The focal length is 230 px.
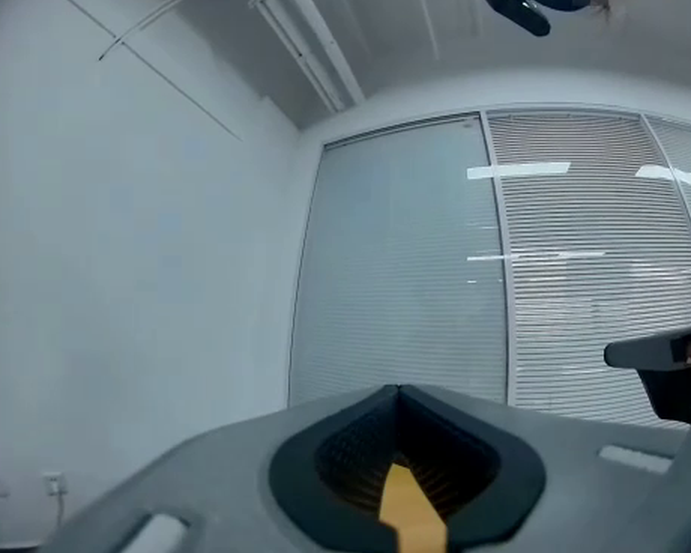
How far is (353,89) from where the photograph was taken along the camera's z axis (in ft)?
4.649

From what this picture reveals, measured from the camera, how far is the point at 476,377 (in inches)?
29.98

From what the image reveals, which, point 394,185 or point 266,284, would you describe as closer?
point 394,185

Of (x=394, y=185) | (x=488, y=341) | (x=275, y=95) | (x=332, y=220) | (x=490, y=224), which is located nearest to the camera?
(x=488, y=341)

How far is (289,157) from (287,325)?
4.078 ft

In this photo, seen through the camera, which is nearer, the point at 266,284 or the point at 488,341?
the point at 488,341

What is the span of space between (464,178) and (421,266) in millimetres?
529

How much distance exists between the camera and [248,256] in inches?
51.79

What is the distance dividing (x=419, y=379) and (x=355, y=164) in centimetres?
129.1

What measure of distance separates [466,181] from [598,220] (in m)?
0.681

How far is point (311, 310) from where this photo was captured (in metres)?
1.243

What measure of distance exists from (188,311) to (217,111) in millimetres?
1106

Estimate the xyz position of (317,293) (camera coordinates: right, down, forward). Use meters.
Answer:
(-0.153, 0.094, 1.251)

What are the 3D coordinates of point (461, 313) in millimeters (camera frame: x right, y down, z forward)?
(484, 159, 856)

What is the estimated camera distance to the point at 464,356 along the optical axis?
0.808 metres

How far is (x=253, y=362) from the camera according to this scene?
1.248 meters

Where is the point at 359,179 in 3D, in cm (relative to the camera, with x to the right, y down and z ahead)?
(7.2, -59.0, 131.7)

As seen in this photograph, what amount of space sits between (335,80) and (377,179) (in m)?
0.952

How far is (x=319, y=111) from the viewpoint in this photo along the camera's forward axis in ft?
5.718

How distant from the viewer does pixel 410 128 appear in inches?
48.97

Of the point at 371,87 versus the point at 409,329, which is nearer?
the point at 409,329

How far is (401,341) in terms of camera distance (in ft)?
3.142

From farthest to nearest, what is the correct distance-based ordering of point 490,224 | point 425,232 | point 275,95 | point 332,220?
point 275,95
point 332,220
point 425,232
point 490,224
